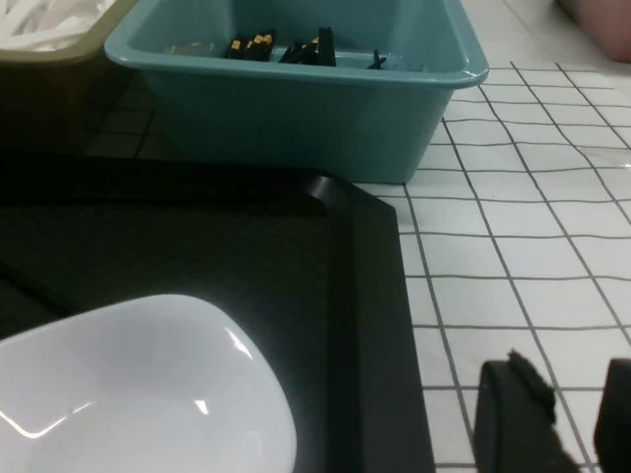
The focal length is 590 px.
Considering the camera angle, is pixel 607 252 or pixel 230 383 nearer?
pixel 230 383

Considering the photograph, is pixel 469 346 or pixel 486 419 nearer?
pixel 486 419

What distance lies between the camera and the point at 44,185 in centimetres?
38.3

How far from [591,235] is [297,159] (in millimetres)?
195

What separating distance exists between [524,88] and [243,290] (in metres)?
0.372

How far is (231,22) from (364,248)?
0.373 metres

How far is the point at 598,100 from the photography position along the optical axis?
539 millimetres

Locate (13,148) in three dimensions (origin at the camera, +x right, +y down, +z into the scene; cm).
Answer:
(-19.5, -5.7, 39.8)

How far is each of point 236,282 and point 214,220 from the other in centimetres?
5.9

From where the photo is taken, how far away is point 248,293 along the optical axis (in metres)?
0.316

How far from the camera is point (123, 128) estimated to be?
1.508 ft

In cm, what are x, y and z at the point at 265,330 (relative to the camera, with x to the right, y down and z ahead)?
(-2.4, 4.6, 29.4)

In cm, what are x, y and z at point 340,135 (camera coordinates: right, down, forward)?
(1.6, -6.4, 37.6)

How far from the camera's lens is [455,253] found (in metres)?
0.353

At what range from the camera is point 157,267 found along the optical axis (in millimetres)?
330

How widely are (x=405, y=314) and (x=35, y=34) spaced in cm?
34.7

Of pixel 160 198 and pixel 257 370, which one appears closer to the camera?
pixel 257 370

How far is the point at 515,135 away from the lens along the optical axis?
18.82 inches

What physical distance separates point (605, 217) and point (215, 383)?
282 mm

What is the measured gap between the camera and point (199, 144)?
0.395 metres

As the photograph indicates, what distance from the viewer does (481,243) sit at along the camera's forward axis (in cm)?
36.1

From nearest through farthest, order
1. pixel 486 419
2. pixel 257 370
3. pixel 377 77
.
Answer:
pixel 486 419, pixel 257 370, pixel 377 77

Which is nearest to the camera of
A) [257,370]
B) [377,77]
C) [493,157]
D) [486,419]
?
[486,419]
